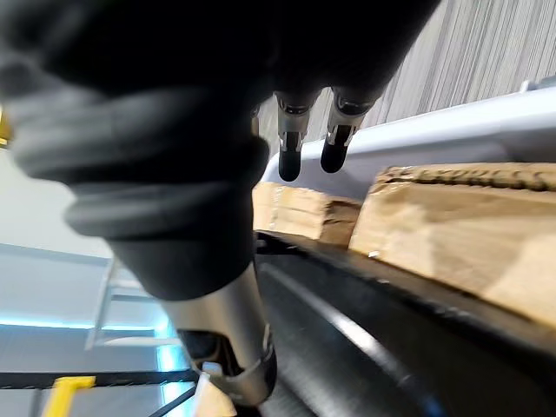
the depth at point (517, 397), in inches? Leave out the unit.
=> 2.5
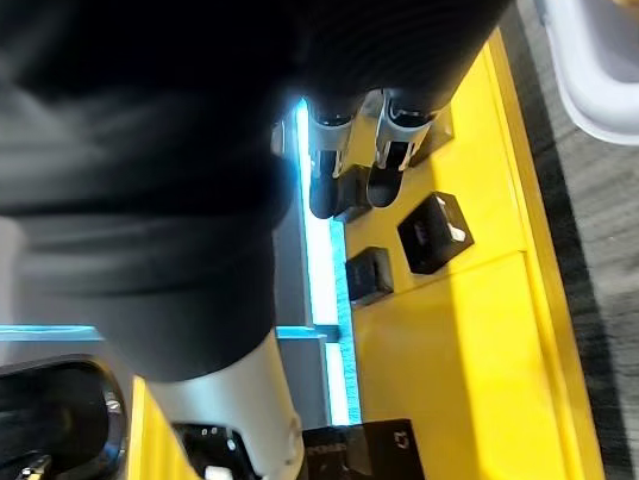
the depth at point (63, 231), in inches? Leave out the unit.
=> 2.4
